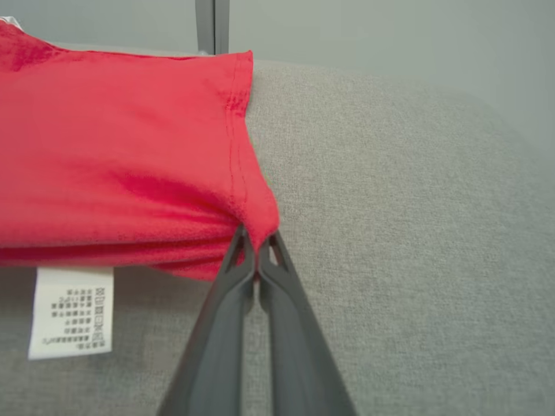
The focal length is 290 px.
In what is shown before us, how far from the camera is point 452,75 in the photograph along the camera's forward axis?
66.4 centimetres

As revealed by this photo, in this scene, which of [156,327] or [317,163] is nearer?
[156,327]

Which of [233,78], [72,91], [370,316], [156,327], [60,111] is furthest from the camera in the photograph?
[233,78]

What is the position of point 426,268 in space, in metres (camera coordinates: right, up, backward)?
(0.090, -0.037, -0.182)

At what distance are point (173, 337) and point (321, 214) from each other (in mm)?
115

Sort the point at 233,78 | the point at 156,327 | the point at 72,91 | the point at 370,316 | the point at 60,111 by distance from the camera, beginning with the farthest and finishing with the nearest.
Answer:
1. the point at 233,78
2. the point at 72,91
3. the point at 60,111
4. the point at 370,316
5. the point at 156,327

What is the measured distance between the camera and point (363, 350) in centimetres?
14.6

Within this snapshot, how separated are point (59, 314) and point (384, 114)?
0.988ft

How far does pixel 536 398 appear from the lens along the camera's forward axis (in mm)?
147

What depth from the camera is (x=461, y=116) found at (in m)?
0.324

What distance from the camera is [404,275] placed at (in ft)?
0.579

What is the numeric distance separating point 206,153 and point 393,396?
0.166m

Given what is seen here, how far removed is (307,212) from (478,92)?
713 mm

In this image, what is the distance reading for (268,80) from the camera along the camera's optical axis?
30.6 cm

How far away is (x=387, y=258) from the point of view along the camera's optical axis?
18.2 centimetres

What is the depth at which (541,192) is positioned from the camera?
0.846 ft

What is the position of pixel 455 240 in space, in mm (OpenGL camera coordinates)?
(118, -22, -201)

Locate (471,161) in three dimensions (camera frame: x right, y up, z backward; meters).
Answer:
(0.170, 0.041, -0.266)

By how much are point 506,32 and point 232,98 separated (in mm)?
660

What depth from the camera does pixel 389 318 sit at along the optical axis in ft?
0.520

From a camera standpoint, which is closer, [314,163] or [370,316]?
[370,316]

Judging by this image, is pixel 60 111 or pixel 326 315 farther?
pixel 60 111
